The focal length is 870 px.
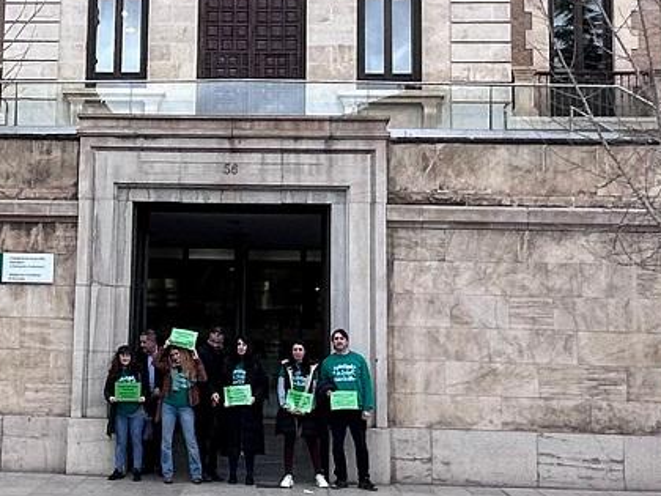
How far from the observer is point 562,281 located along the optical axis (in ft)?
38.8

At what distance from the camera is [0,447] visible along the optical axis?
11994 millimetres

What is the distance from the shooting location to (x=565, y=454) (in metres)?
11.5

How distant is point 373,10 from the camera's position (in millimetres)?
15652

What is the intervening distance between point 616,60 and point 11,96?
10255 mm

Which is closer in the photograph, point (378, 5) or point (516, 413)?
point (516, 413)

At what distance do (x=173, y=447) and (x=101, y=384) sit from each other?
181 centimetres

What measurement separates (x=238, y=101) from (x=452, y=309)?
14.0ft

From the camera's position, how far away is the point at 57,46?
51.8 feet

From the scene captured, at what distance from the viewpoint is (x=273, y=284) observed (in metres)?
17.9

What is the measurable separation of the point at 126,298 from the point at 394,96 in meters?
4.83

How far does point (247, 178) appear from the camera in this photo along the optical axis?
12.2m

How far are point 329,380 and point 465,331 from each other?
2.07m

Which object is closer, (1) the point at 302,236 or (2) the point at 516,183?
(2) the point at 516,183

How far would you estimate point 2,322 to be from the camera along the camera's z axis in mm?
12268

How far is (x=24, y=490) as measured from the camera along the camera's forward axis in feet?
35.1

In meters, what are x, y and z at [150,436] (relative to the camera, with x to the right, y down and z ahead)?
(-2.37, 2.49, 11.69)

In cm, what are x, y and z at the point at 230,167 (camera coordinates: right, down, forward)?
(-139, -112, 1224)

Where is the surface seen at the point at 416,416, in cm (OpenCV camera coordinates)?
(116, 228, 1172)

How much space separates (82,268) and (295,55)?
5.71 meters

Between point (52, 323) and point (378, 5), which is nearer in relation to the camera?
point (52, 323)
